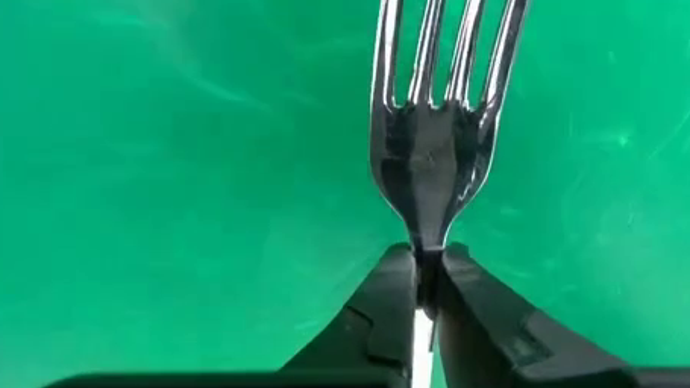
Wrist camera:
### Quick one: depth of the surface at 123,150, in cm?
The surface at 123,150 sits about 12.7cm away.

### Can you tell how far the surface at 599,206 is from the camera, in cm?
It's roughly 12.3cm from the lens.

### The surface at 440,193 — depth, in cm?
Its depth is about 10.1cm.

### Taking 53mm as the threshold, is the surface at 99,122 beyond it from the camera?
Yep

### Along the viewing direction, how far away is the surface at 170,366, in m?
It's 0.142m away.

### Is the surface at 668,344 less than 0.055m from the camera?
Nope

